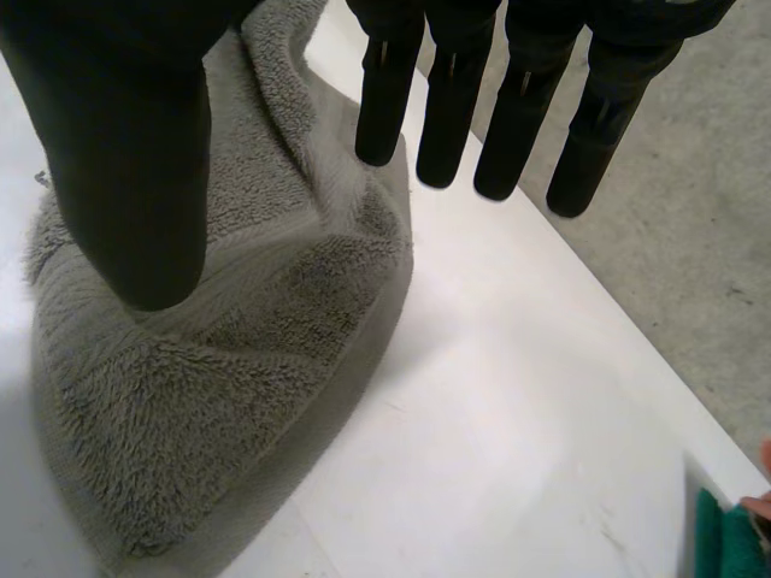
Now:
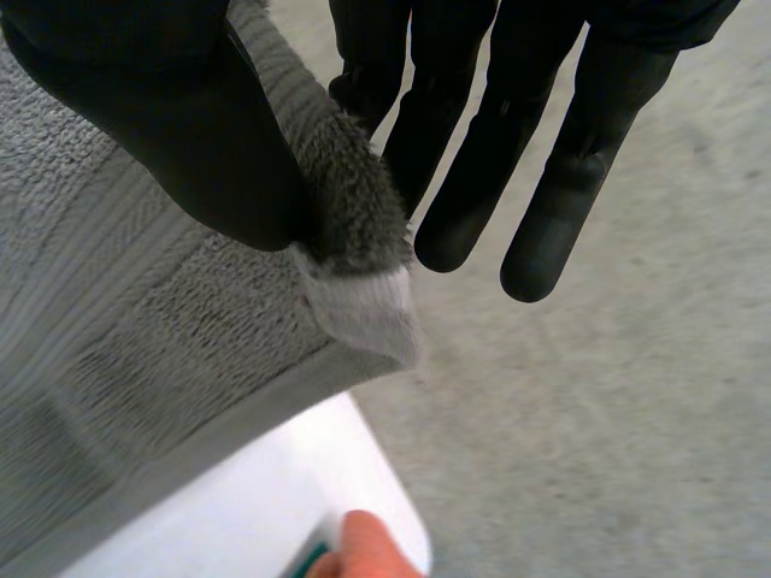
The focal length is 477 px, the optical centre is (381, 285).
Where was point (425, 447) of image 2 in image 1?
[756, 376]
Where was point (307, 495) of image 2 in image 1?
[657, 431]
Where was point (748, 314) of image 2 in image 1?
out of view
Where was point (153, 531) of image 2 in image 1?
[550, 462]
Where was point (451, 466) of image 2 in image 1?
out of view
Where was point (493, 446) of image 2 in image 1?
out of view
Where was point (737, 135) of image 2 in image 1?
out of view
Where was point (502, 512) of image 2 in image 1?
out of view
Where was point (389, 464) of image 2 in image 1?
[700, 404]
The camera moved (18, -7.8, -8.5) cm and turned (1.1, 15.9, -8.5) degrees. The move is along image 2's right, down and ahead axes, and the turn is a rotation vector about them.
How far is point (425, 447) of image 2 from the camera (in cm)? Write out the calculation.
Match in image 1: (756, 376)
Lens distortion: small
With the camera's turn undone = (756, 376) rotated by (-1.1, -15.9, 8.5) degrees = (563, 409)
Parallax in x = 563 - 425 = 138 px
Pixels from centre = 563 - 381 = 182 px
Depth = (focal length · move right - pixels from centre · move ahead) / parallax = (477 · 18 - 182 · (-8.5)) / 138 = (8586 - (-1547)) / 138 = 10133 / 138 = 73.4 cm
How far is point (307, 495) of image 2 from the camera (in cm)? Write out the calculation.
Match in image 1: (657, 431)
Lens distortion: small
With the camera's turn undone = (657, 431) rotated by (-1.1, -15.9, 8.5) degrees = (481, 452)
Parallax in x = 481 - 307 = 174 px
Pixels from centre = 481 - 381 = 100 px
Depth = (focal length · move right - pixels from centre · move ahead) / parallax = (477 · 18 - 100 · (-8.5)) / 174 = (8586 - (-850)) / 174 = 9436 / 174 = 54.2 cm
